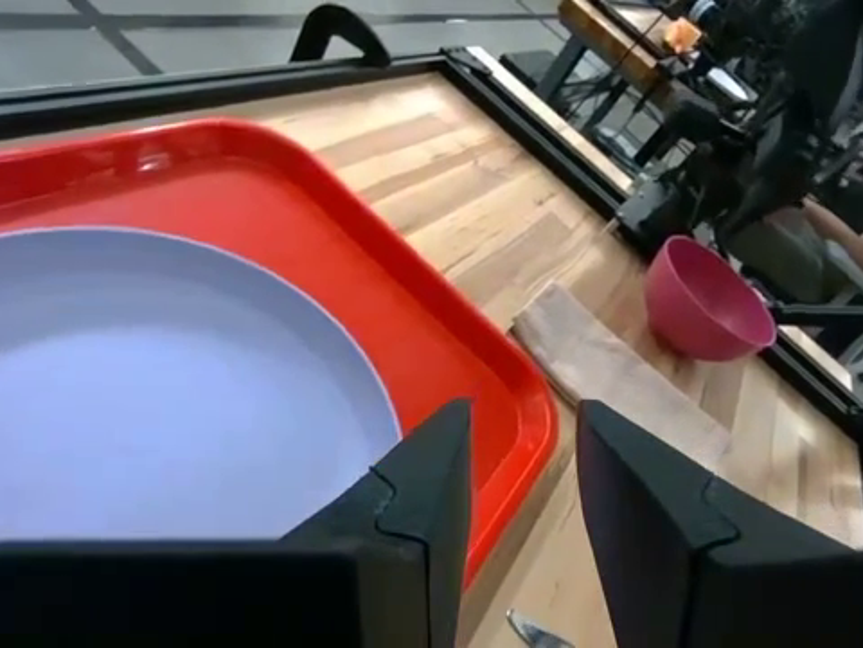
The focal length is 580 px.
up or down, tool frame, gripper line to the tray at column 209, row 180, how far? Looks like 1.1 cm up.
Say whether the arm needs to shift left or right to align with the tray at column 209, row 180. Hmm, left.
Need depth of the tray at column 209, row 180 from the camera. It's 43.3 cm away.
